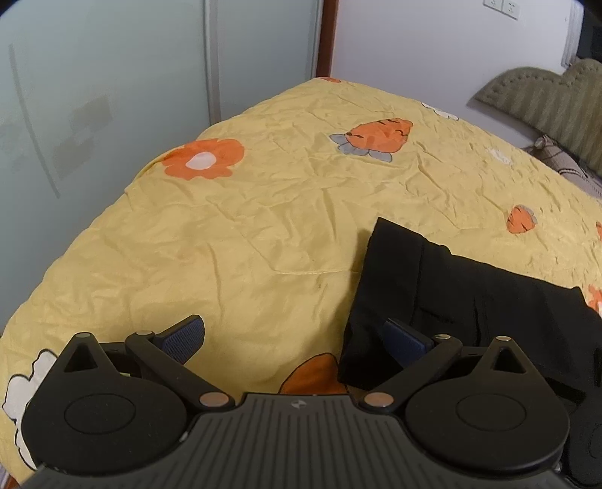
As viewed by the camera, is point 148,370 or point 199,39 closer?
point 148,370

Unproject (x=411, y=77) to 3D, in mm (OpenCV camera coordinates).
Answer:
(548, -845, 1078)

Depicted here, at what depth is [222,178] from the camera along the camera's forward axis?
0.287 m

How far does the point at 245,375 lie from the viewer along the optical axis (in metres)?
0.168

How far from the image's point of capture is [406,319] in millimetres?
194

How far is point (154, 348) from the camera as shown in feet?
0.281

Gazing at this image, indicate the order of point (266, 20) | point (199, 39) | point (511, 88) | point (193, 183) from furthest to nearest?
point (511, 88) → point (266, 20) → point (199, 39) → point (193, 183)

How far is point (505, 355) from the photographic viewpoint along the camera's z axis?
0.074 meters

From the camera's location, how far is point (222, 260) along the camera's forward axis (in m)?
0.222

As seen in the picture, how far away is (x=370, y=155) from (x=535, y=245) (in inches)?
10.74

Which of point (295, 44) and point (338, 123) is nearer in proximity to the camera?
point (338, 123)

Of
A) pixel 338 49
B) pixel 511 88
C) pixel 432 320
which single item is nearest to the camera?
pixel 432 320

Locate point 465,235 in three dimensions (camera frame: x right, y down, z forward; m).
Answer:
(0.192, -0.020, 0.279)

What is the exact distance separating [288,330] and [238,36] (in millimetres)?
827

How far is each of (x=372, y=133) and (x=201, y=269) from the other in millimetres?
356

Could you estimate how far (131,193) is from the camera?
0.870 ft

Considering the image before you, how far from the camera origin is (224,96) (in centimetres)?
69.8

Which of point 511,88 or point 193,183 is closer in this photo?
point 193,183

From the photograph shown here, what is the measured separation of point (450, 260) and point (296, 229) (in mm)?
143

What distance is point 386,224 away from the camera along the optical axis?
0.811 ft

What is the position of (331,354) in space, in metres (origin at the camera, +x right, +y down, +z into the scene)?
(0.023, 0.070, 0.185)

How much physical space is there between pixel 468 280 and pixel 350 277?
109 mm

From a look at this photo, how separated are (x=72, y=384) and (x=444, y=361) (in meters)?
0.110
